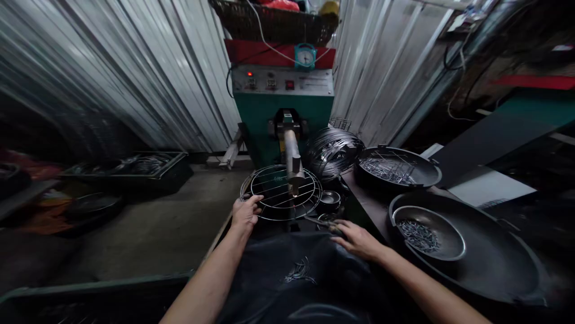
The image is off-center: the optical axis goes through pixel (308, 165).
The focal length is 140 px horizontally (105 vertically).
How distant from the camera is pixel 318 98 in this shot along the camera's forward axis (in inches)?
20.61

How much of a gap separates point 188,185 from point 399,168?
5.710 feet

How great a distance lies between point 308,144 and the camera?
2.040 ft

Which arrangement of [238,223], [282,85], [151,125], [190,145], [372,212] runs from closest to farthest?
1. [238,223]
2. [282,85]
3. [372,212]
4. [151,125]
5. [190,145]

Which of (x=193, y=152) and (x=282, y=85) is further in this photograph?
(x=193, y=152)

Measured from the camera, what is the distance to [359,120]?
4.457 feet

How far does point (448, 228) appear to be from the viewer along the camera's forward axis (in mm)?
541

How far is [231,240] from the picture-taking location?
0.301 metres

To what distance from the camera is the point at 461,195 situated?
159.5 centimetres

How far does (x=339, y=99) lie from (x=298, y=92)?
0.769 meters

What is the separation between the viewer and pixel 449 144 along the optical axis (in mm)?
1557

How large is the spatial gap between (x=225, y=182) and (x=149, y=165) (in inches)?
21.97

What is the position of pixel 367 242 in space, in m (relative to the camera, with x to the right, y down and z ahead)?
(0.132, 0.228, 0.316)

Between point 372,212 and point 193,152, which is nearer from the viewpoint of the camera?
point 372,212

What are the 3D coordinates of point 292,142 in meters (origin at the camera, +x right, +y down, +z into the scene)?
(-0.047, -0.091, 0.440)

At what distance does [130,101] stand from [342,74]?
1.437 m

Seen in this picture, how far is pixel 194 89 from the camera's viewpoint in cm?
92.9

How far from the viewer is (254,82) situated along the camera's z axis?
18.85 inches

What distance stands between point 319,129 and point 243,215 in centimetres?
48.7

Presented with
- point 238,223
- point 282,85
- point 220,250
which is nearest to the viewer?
point 220,250

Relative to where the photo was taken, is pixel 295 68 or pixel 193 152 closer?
pixel 295 68

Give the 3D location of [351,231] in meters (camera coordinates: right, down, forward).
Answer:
(0.103, 0.208, 0.336)

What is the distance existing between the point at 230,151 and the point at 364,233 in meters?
0.505
